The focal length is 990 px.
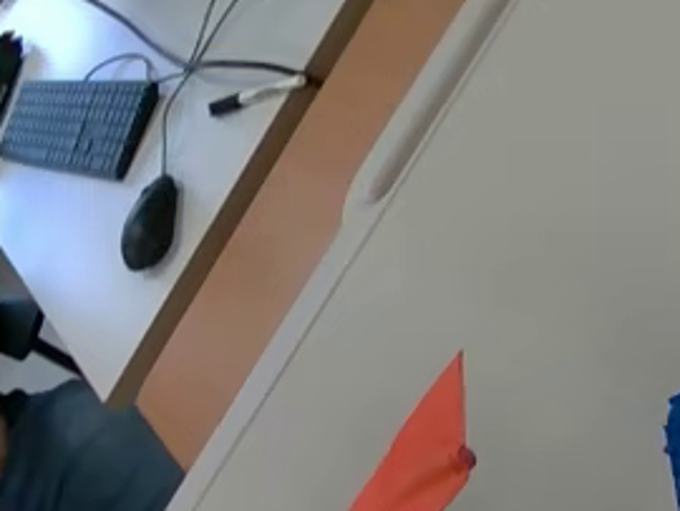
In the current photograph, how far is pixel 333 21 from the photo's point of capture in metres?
0.896

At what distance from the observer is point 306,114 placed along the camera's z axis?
0.889 metres

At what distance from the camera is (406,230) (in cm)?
36.6

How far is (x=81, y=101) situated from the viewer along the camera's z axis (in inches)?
47.97

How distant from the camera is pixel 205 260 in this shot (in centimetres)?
90.9

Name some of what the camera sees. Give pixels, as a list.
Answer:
- small orange tab handle [401,489]

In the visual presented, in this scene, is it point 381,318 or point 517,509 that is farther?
point 381,318

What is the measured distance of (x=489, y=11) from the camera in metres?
0.403

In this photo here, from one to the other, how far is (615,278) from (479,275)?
0.052m

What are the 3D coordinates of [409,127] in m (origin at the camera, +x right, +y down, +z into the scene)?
(0.028, -0.051, 0.409)

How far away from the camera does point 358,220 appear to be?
0.388 m

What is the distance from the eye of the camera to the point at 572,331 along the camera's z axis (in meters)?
0.295

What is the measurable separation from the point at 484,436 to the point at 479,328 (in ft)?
0.125

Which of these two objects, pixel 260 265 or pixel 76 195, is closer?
pixel 260 265

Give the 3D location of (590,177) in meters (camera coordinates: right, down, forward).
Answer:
(0.079, -0.024, 0.315)

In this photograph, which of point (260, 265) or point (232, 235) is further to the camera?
point (232, 235)

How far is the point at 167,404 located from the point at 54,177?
477 mm

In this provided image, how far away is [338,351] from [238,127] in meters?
0.604
